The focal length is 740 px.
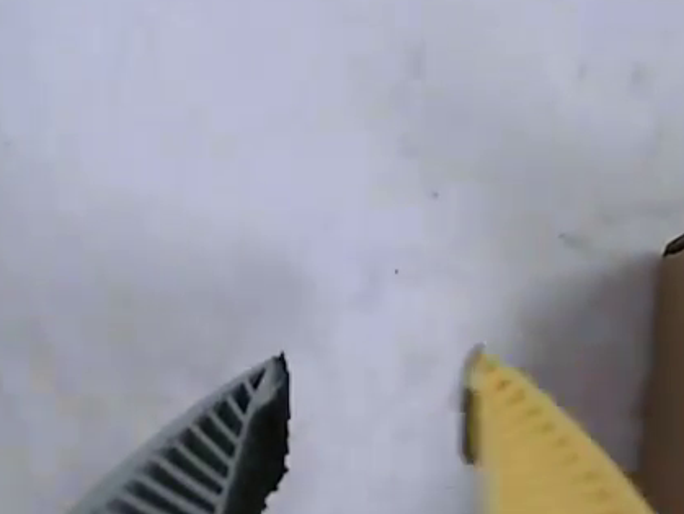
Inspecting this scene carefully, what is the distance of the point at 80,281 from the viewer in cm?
17.8

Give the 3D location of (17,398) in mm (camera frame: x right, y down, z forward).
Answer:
(-75, 33, 171)

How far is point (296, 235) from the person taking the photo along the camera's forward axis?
0.183m

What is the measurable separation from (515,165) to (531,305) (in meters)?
0.037

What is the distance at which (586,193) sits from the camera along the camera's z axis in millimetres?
190

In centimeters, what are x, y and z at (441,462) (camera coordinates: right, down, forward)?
(2.4, 4.9, 17.4)

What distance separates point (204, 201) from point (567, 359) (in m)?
0.098

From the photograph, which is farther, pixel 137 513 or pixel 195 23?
pixel 195 23

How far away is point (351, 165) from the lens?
18.8 cm

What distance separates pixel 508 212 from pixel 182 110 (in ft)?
0.287

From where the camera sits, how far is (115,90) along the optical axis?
189 millimetres

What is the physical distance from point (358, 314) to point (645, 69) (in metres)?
0.102

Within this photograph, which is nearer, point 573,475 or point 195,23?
point 573,475

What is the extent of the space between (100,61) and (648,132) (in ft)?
0.473

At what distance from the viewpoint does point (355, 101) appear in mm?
192

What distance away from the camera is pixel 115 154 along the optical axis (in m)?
0.185

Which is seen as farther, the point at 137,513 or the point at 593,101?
the point at 593,101

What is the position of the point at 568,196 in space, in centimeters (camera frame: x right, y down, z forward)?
(5.8, -1.6, 18.9)

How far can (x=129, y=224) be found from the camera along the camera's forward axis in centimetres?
18.1

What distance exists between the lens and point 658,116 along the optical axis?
0.640 ft
